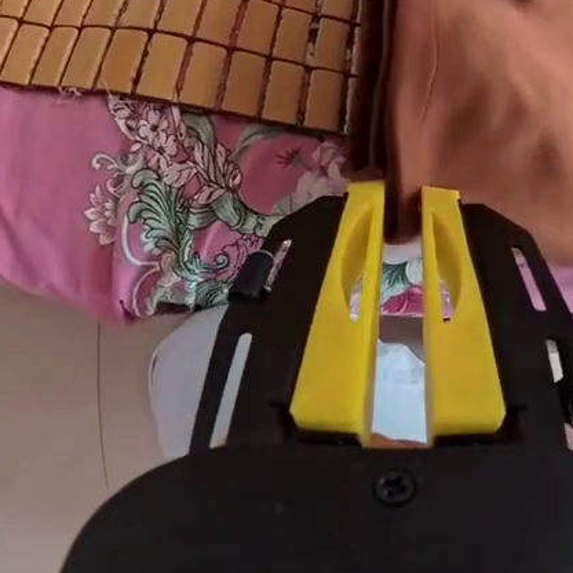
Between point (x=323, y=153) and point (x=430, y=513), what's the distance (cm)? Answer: 19.9
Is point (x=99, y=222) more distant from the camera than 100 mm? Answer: yes
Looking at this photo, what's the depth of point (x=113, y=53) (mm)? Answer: 190
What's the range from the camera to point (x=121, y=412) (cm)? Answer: 71.8
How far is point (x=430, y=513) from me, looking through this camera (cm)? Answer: 5.0
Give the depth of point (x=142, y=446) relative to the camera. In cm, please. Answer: 72.8
